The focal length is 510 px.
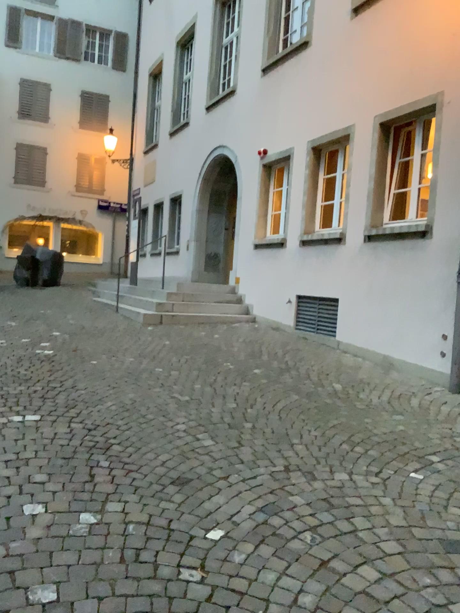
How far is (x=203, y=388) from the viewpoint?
15.2ft

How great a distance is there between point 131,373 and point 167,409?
0.99 m

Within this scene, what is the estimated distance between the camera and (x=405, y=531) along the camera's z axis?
250cm

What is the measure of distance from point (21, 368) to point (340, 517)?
3.31 m

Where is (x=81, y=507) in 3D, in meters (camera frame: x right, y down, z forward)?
(-0.72, 1.01, 2.48)

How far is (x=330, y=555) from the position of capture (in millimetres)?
2270

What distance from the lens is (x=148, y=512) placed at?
250 cm

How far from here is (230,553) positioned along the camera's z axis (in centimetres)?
223

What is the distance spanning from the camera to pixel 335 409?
430 cm

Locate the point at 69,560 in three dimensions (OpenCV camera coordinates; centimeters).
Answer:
(-65, 106, 207)

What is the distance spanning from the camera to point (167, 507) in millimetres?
2561

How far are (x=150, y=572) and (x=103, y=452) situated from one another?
3.87ft

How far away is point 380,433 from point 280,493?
1325 millimetres

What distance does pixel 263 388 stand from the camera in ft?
15.6

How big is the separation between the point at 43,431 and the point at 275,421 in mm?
1683

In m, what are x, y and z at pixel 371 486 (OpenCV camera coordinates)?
(0.82, 1.08, 2.95)

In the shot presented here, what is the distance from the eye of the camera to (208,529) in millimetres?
2398
